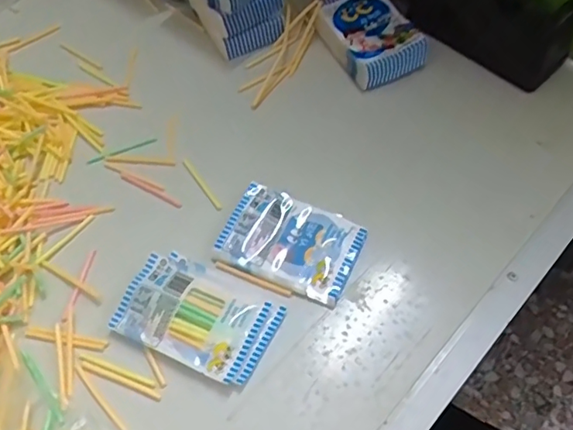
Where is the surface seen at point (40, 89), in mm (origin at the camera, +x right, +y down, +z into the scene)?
(-238, -121, 541)

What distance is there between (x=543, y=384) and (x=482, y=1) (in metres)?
0.77

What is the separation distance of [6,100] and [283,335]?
34.2cm

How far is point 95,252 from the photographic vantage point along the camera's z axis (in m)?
0.45

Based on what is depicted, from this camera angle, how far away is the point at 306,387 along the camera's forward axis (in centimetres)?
38.4

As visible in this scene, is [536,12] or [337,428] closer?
[337,428]

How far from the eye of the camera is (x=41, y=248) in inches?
17.75

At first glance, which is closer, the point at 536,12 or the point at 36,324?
the point at 36,324

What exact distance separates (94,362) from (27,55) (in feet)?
1.13

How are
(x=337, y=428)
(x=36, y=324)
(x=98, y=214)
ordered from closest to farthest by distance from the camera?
(x=337, y=428) < (x=36, y=324) < (x=98, y=214)

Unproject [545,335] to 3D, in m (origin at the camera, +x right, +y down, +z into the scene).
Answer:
(0.494, 0.229, 1.043)

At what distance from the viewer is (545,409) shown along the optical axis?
3.191ft

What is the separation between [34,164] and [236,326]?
24.4 centimetres

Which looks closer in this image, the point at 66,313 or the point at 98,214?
the point at 66,313

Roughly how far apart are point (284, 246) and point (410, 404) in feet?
0.48

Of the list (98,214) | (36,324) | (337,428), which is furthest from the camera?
(98,214)

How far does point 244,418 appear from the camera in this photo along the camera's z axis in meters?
0.38

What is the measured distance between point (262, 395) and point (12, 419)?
17.1 centimetres

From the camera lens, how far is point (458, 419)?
570 mm

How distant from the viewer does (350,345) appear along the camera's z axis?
1.296ft

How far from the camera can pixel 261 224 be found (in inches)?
17.33

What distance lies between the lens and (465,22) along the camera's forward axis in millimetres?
509

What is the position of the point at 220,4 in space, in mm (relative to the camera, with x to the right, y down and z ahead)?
(-60, -191, 506)
